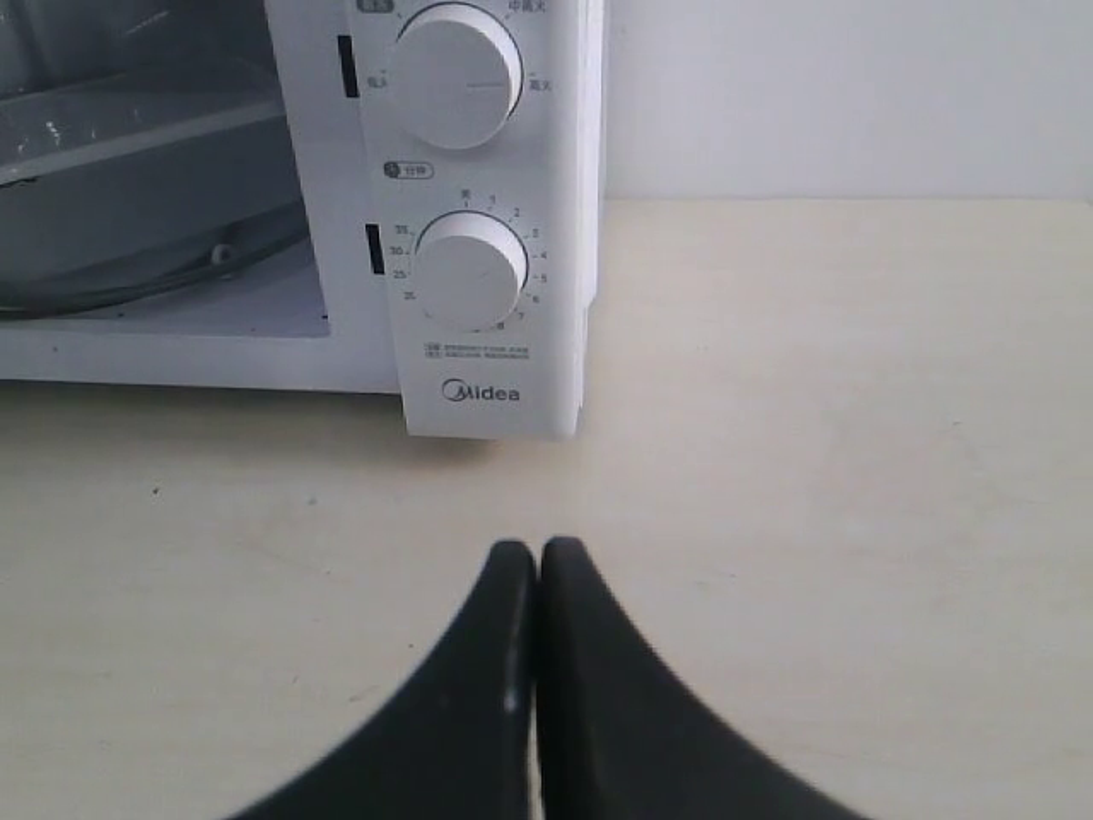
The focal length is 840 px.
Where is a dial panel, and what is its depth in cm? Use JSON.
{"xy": [470, 272], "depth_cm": 32.5}
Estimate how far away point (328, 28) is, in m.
0.316
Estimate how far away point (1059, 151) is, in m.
0.610
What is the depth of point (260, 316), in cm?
42.7
